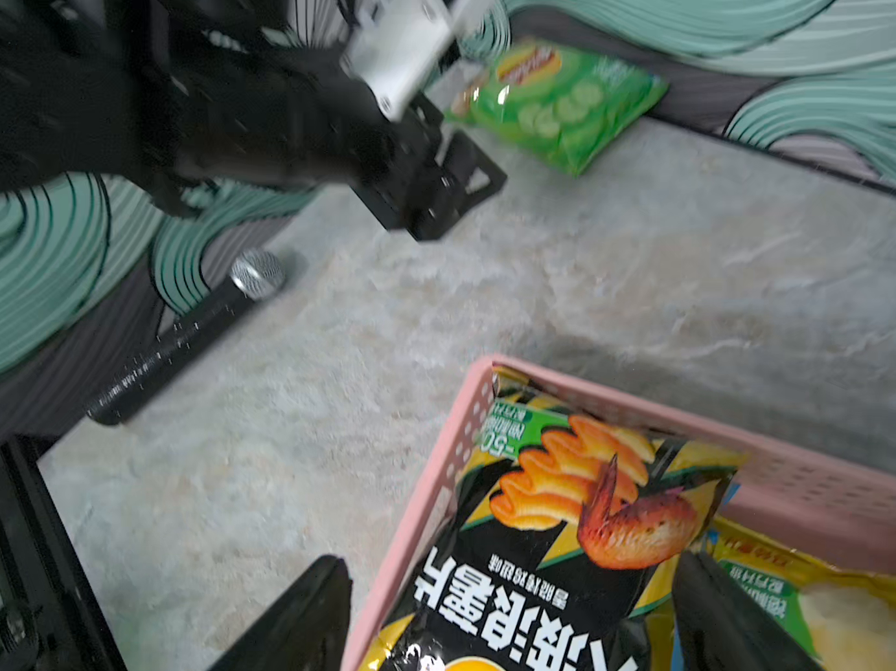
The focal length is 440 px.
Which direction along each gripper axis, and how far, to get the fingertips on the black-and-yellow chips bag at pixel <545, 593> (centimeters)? right 1.8 / down 10.8 / forward 7.0
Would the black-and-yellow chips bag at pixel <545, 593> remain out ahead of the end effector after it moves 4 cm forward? yes
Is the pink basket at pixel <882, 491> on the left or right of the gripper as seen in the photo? right
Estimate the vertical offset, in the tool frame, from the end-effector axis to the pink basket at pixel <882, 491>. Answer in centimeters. down 10.0
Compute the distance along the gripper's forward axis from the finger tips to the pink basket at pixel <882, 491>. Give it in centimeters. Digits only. 12.3
